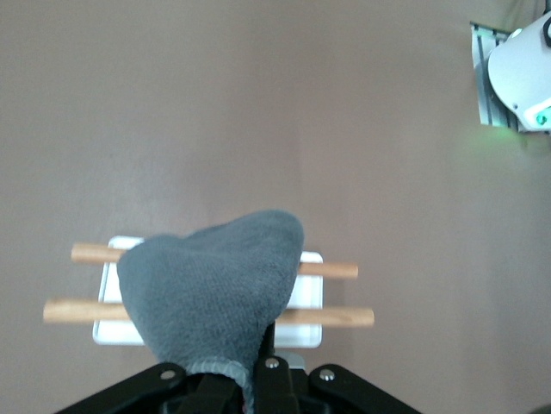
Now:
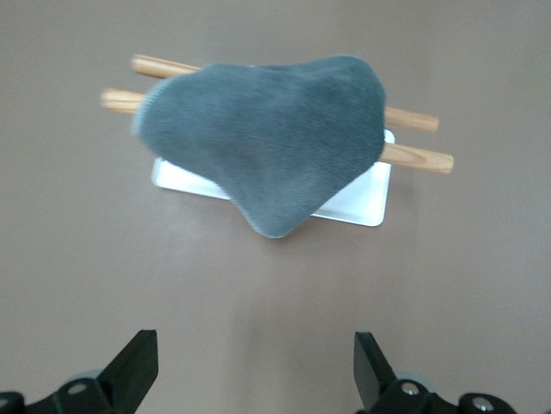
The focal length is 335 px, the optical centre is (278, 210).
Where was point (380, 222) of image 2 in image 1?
[320, 342]
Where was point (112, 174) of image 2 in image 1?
[46, 337]
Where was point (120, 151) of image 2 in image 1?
hidden
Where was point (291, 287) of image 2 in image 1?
out of view
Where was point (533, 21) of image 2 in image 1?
[418, 148]
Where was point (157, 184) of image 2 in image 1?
[98, 342]
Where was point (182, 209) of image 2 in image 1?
[126, 362]
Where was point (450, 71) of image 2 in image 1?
[362, 194]
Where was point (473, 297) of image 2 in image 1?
[407, 397]
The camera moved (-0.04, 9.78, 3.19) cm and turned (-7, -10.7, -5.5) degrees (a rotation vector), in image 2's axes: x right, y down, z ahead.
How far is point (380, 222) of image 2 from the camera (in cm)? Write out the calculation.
Same point in image 1: (320, 342)
Lens distortion: small
Without the rotation = (320, 342) rotated by (7, 10.7, 5.5) degrees = (372, 307)
Parallax in y = 307 − 222 = 85 px
Pixels from centre = 307 − 210 = 97 px
Depth = (focal length × move down − pixels from centre × move ahead) / parallax = (335 × 9.78 − 97 × 3.19) / 85 = (3276.3 − 309.43) / 85 = 2966.87 / 85 = 34.9 cm
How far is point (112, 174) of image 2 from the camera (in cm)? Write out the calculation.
Same point in image 1: (46, 337)
Lens distortion: small
Without the rotation = (46, 337) rotated by (7, 10.7, 5.5) degrees = (127, 265)
Parallax in y = 265 − 174 = 91 px
Pixels from centre = 265 − 210 = 55 px
Depth = (focal length × move down − pixels from centre × move ahead) / parallax = (335 × 9.78 − 55 × 3.19) / 91 = (3276.3 − 175.45) / 91 = 3100.85 / 91 = 34.1 cm
